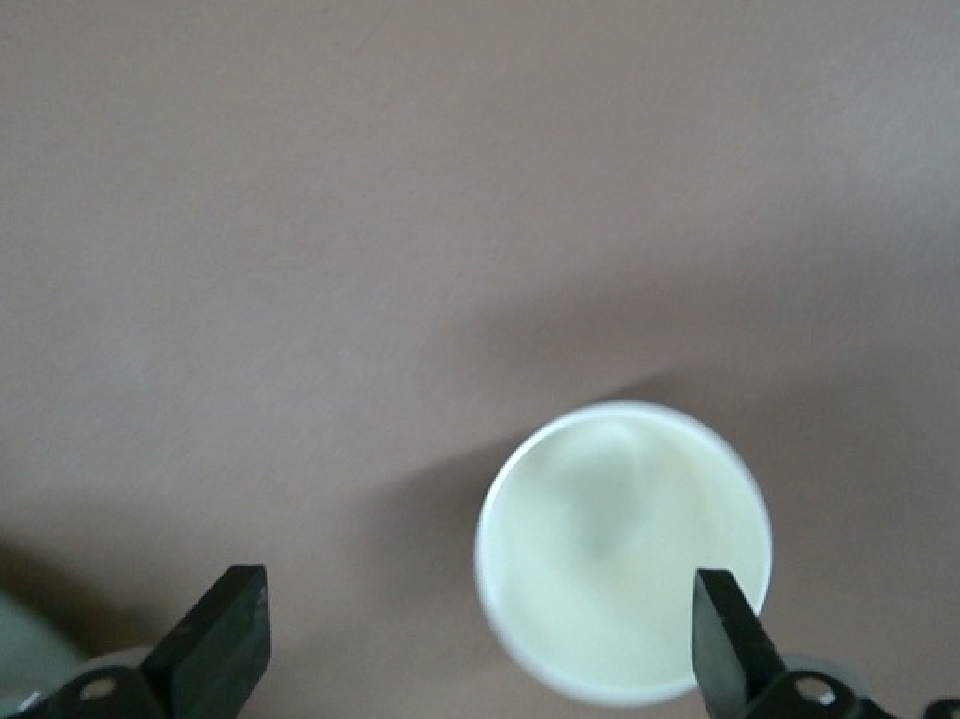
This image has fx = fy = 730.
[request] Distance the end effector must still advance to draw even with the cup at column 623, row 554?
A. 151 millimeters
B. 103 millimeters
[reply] B
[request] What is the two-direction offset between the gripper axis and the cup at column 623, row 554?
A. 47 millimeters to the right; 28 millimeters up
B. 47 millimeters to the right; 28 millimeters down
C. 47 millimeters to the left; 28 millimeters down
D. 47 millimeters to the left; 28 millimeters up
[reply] B
